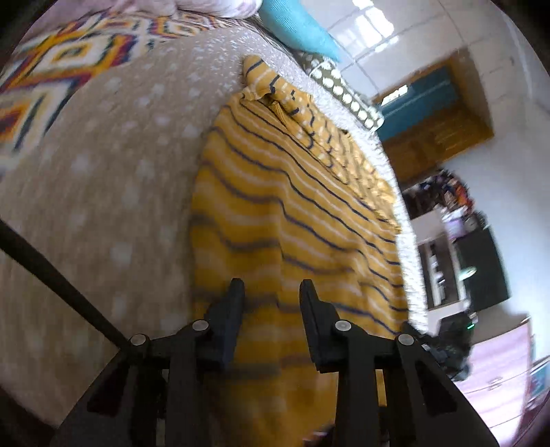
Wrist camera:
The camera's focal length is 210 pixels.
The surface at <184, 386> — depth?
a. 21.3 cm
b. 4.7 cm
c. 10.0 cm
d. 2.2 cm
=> b
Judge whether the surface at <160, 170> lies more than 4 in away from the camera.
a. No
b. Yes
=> b
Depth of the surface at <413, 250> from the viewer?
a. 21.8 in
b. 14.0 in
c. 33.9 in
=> a
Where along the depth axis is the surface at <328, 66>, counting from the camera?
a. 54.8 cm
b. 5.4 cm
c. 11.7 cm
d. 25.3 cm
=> a
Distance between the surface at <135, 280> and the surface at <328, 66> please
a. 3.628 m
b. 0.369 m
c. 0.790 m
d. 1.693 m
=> c
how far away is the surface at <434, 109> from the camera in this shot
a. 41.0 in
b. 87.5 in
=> b
